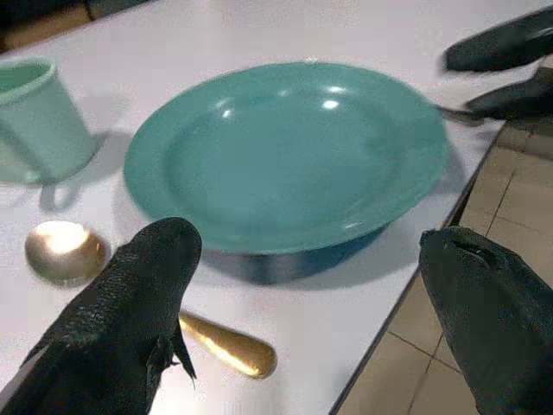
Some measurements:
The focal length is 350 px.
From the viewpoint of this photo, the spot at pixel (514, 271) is 71 millimeters away.
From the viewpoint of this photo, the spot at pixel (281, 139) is 290 millimeters away.
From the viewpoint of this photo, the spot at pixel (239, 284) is 204 millimeters away.
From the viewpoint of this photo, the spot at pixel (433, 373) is 779 millimeters away.
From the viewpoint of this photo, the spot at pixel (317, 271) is 204 millimeters away.
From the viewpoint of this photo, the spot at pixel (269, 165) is 271 millimeters away.
